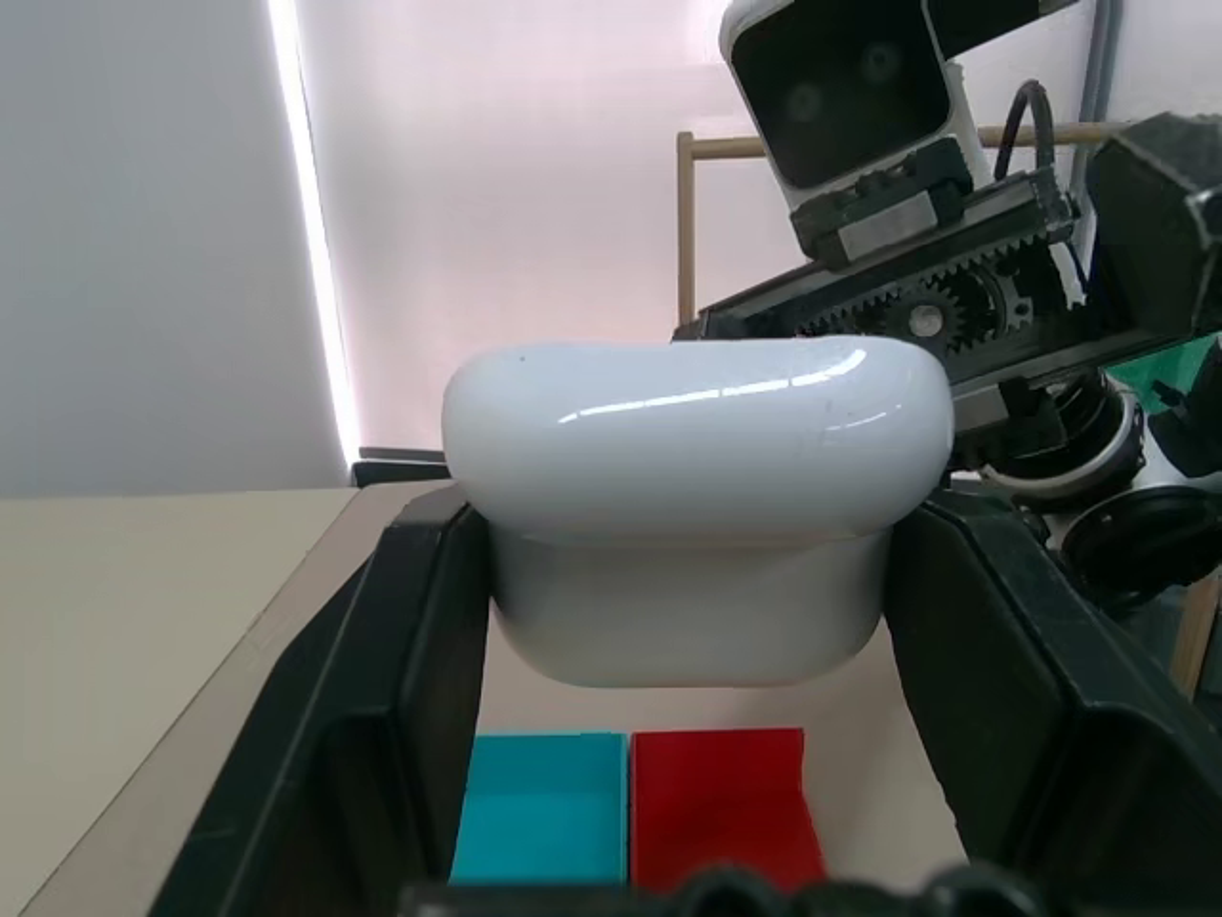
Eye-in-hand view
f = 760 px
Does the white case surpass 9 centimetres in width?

no

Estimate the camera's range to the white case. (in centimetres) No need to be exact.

The camera is separated from the white case by 8 centimetres.

